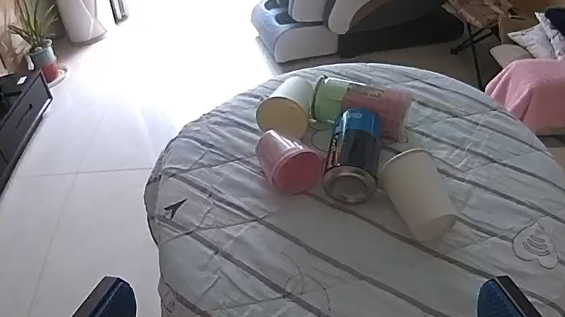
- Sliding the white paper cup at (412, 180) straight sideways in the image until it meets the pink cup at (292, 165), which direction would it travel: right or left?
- Left
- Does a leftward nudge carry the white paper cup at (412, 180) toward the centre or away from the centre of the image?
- Toward the centre
